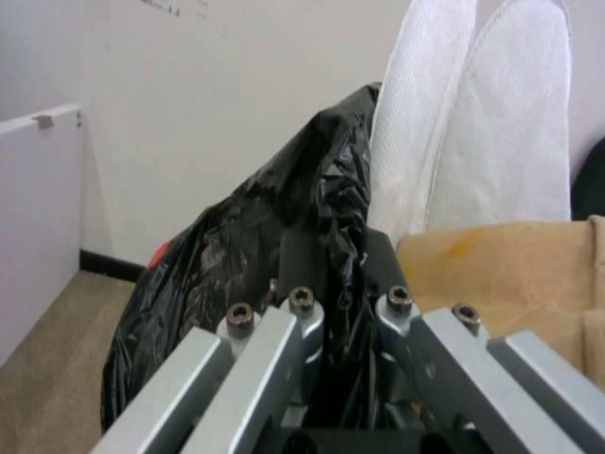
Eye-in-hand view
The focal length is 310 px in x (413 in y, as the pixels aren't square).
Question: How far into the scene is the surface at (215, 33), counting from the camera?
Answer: Along the camera's viewing axis, the surface at (215, 33) is 826 mm out.

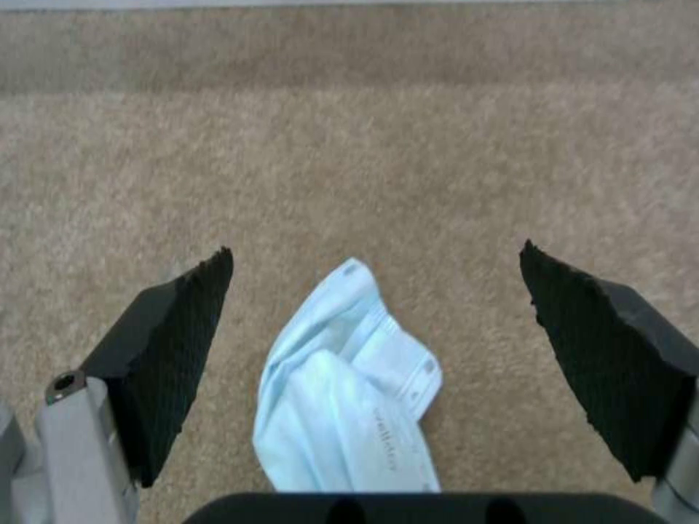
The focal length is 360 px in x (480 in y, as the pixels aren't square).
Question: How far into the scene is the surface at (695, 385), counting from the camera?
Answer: Along the camera's viewing axis, the surface at (695, 385) is 69 mm out.

